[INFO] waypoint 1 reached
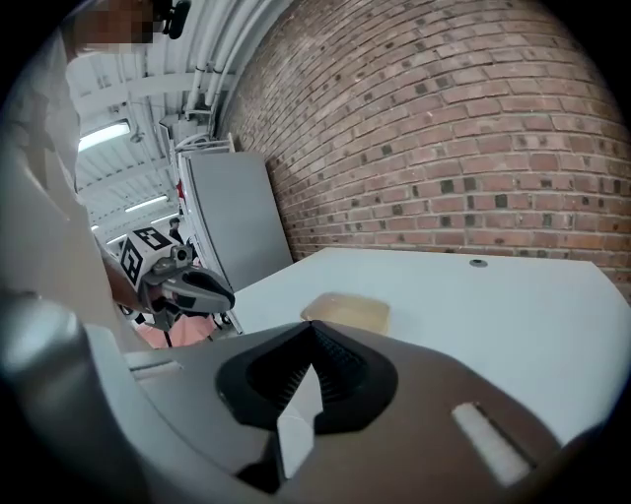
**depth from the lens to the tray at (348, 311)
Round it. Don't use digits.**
twenty-eight centimetres

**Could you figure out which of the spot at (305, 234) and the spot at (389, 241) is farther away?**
the spot at (305, 234)

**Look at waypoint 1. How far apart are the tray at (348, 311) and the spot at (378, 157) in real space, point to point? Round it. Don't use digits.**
fifty-six centimetres

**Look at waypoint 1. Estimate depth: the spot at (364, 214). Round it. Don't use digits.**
sixty-five centimetres

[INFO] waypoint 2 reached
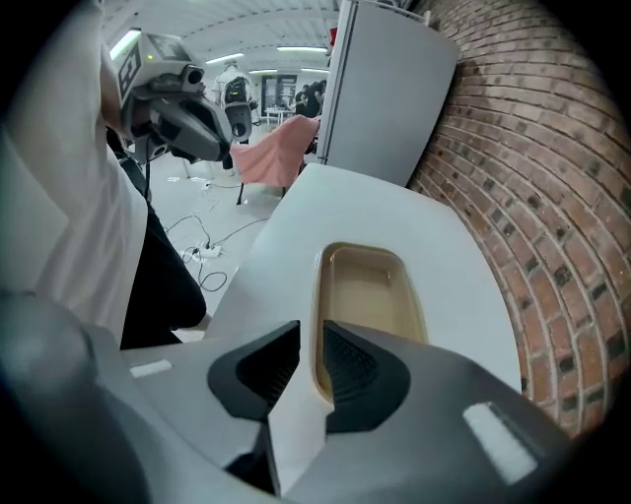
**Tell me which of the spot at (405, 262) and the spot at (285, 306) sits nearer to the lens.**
the spot at (285, 306)

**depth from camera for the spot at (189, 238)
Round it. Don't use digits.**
one hundred five centimetres

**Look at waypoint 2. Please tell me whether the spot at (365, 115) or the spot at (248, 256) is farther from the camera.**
the spot at (365, 115)

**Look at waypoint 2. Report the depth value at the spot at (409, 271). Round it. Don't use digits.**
twenty-four centimetres

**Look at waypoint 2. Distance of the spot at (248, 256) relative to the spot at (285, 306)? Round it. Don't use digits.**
ten centimetres

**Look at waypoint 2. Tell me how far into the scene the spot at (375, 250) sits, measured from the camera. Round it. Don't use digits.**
nineteen centimetres

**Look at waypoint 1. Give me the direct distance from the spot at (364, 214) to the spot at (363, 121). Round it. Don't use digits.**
forty centimetres

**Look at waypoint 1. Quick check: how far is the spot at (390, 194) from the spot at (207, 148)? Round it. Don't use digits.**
one hundred sixty-one centimetres

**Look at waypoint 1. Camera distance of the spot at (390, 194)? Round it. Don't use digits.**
fifty-three centimetres

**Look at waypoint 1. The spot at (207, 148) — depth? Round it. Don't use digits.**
one hundred seven centimetres

